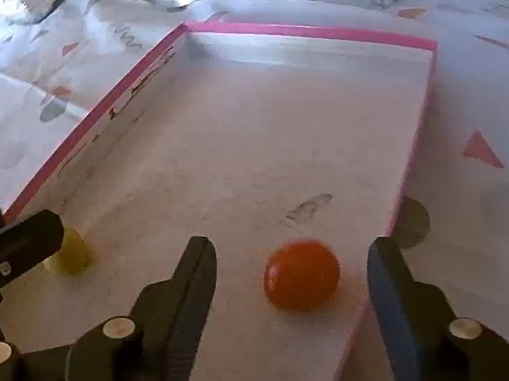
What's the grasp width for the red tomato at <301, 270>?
29mm

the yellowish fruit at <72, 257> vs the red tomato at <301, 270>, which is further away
the yellowish fruit

